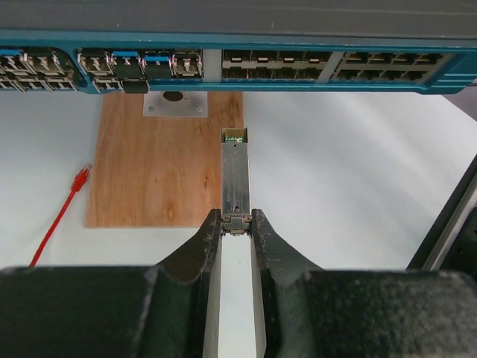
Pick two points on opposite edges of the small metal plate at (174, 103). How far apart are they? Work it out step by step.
Real size ~ 9.8 cm
Edge pixels: (143, 104), (207, 104)
Size in the image = 207 - 143 = 64 px
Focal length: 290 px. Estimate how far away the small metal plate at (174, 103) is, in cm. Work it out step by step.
Distance from the camera = focal length * real size / size in the image = 290 * 9.8 / 64 = 44.4 cm
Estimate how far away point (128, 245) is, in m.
0.39
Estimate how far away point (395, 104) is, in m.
0.53
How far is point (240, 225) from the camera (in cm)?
13.4
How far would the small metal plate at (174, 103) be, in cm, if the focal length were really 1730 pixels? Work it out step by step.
Distance from the camera = focal length * real size / size in the image = 1730 * 9.8 / 64 = 264.9 cm
